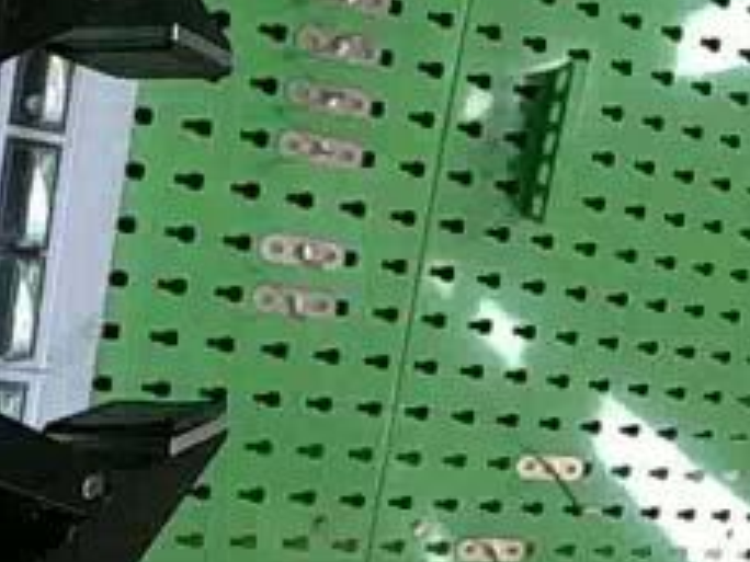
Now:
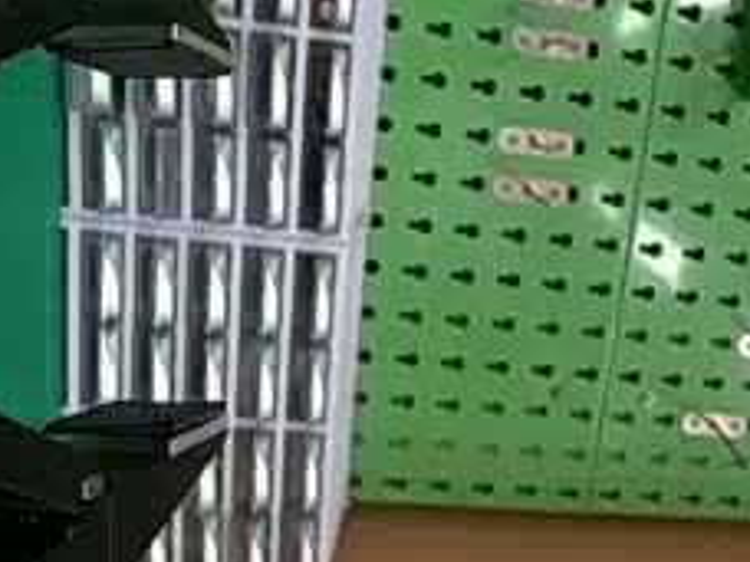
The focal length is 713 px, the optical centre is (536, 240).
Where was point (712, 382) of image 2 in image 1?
[489, 506]
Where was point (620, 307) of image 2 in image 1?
[391, 427]
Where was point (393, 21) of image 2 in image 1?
[142, 114]
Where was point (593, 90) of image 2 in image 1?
[367, 200]
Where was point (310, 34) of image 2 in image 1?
[9, 131]
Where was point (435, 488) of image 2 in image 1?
out of view
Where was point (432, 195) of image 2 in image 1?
[181, 305]
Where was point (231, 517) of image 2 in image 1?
out of view
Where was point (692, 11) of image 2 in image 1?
[472, 127]
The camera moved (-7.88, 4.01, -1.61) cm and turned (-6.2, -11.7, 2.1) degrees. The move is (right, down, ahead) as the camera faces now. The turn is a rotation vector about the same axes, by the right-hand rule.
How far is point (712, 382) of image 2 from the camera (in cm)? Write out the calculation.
Match in image 1: (489, 506)
Lens distortion: small
Corrected for the turn = (489, 506) rotated by (6.2, 11.7, -2.1) degrees = (643, 422)
Parallax in x = 643 − 712 = -69 px
Pixels from centre = 643 − 536 = 107 px
Depth = (focal length × move right − pixels from centre × move ahead) / parallax = (713 × (-7.88) − 107 × (-1.61)) / (-69) = (-5618.44 − (-172.27)) / (-69) = -5446.17 / (-69) = 78.9 cm
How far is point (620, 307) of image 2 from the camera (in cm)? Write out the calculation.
Match in image 1: (391, 427)
Lens distortion: small
Corrected for the turn = (391, 427) rotated by (6.2, 11.7, -2.1) degrees = (545, 346)
Parallax in x = 545 − 620 = -75 px
Pixels from centre = 545 − 536 = 9 px
Depth = (focal length × move right − pixels from centre × move ahead) / parallax = (713 × (-7.88) − 9 × (-1.61)) / (-75) = (-5618.44 − (-14.49)) / (-75) = -5603.95 / (-75) = 74.7 cm
